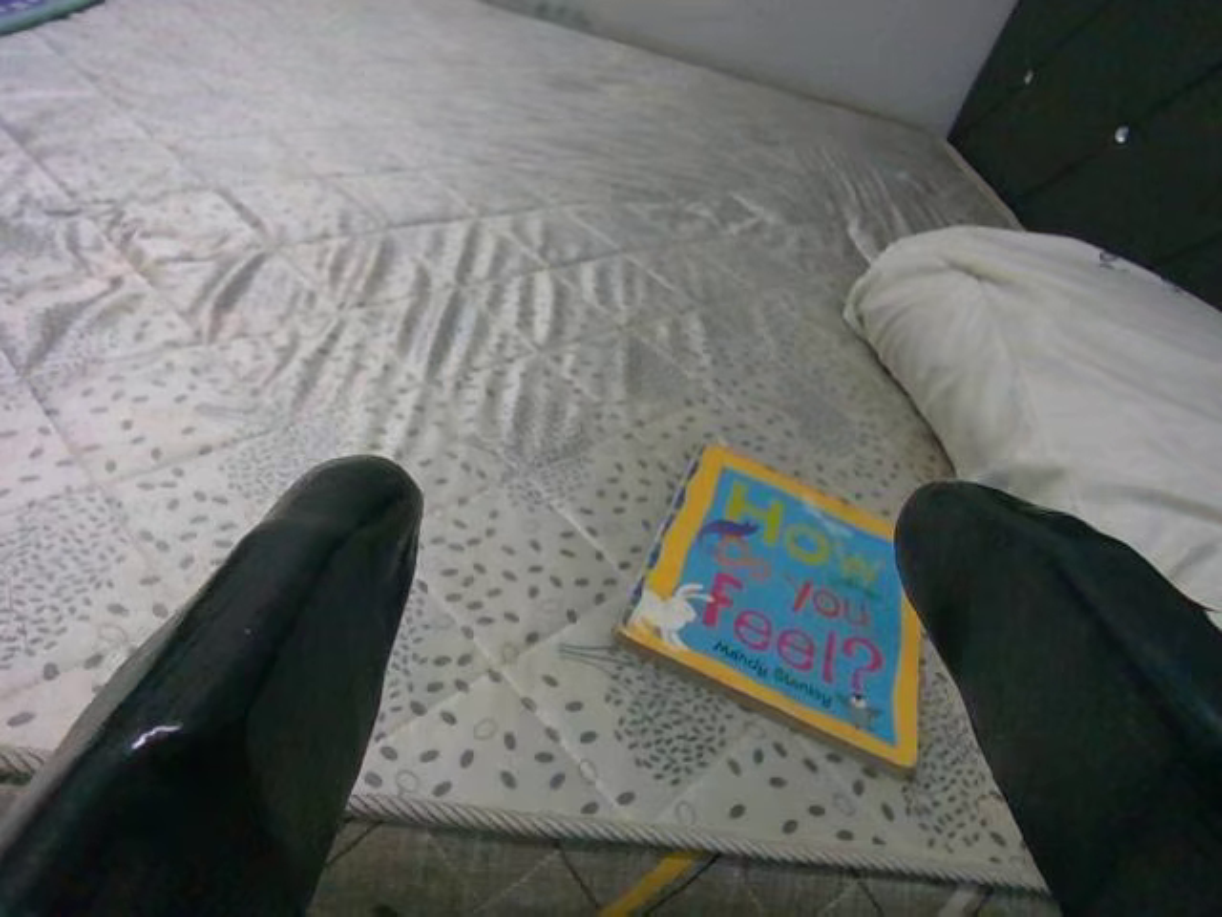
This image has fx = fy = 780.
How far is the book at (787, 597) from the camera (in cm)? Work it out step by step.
Real size ~ 17.3 cm
Endpoints: (657, 538), (919, 658)
Size in pixels = sqrt((919 - 657)**2 + (658 - 538)**2) = 288 px
Depth = focal length * real size / size in pixels = 780 * 17.3 / 288 = 46.9 cm
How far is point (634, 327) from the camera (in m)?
0.67
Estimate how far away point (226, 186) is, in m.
0.67
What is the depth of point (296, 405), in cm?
49.4
